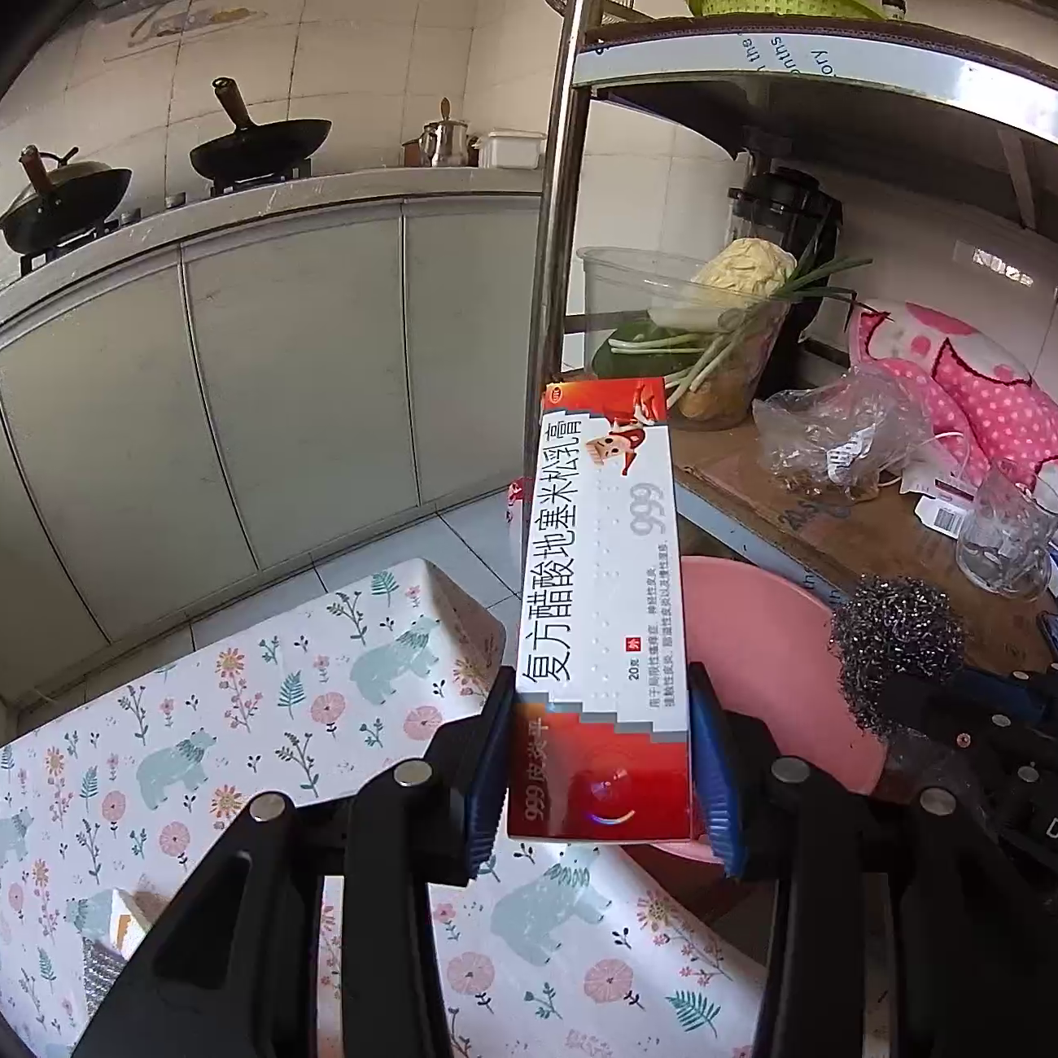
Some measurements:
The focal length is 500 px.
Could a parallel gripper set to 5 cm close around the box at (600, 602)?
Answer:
Yep
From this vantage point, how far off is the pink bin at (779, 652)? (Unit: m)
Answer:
0.384 m
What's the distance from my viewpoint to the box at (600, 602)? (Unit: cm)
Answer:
11.8 cm
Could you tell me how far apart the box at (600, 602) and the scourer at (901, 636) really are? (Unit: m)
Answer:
0.109 m
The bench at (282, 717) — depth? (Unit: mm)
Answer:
239 mm
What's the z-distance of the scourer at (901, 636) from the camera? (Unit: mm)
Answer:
150 mm
